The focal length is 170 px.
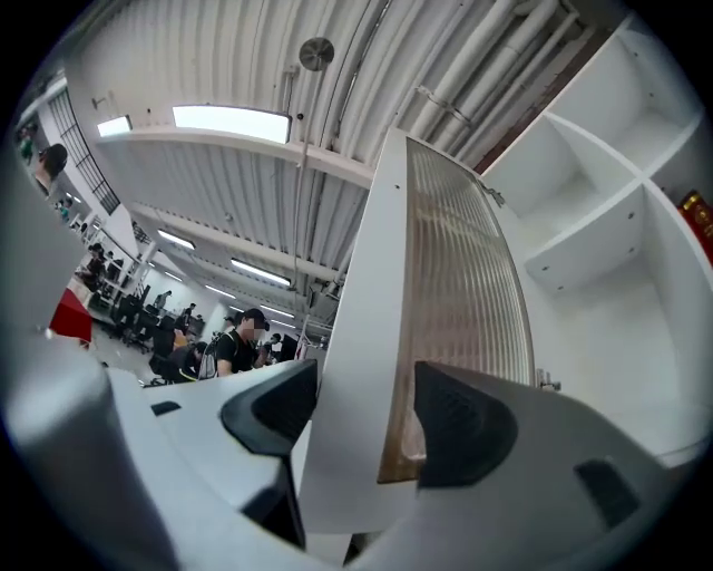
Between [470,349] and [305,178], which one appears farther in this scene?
[305,178]

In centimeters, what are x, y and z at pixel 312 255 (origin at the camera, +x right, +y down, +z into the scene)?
(-84.0, -45.2, 286.8)

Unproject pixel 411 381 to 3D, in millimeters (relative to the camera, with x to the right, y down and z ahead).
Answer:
(34, 67, 101)

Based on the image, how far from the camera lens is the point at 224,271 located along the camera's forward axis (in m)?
3.609

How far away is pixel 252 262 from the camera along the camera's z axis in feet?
10.777

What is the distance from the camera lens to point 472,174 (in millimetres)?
357

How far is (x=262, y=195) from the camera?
5.974ft

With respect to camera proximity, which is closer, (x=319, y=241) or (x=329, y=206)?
(x=329, y=206)

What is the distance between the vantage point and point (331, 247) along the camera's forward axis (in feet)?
8.333

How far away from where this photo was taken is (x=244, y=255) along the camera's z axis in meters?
3.113

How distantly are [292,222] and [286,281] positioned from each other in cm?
124.3

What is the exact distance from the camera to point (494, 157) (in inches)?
26.72

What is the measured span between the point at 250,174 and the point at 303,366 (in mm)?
2322

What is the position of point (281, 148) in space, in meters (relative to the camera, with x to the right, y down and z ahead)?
(-0.641, -1.076, 1.082)

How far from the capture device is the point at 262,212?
208.2 cm

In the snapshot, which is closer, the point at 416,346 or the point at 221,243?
the point at 416,346

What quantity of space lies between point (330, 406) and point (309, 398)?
14 mm

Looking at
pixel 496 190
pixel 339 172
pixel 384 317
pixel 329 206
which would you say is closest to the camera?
pixel 384 317

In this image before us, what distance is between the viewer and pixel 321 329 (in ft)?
8.930

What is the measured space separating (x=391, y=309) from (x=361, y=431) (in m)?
0.079

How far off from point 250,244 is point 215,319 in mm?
2869

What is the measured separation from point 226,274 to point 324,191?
3639 mm

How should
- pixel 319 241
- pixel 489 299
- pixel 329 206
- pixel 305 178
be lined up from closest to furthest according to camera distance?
pixel 489 299, pixel 305 178, pixel 329 206, pixel 319 241
